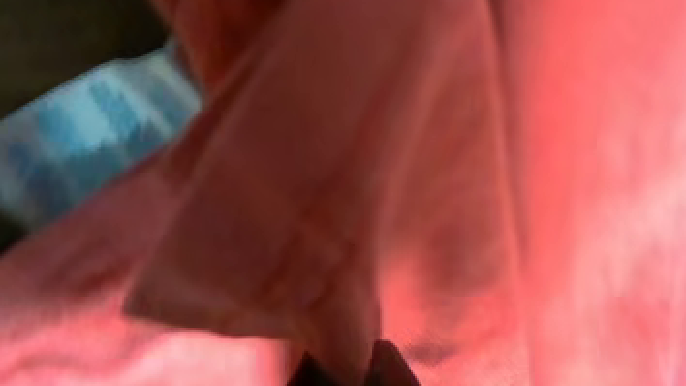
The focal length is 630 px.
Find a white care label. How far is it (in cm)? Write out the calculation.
Pixel: (97, 123)
Edges: (56, 90), (114, 175)
Apparent size = √((114 - 56)² + (175 - 90)²) = 103 px
Physical size ≈ 1.6 cm
Depth = focal length · physical size / apparent size = 630 · 1.6 / 103 = 9.8 cm
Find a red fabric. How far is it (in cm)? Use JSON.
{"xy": [376, 158], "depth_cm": 9.5}
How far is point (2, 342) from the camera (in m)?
0.096
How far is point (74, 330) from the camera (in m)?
0.097
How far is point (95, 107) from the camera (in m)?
0.096
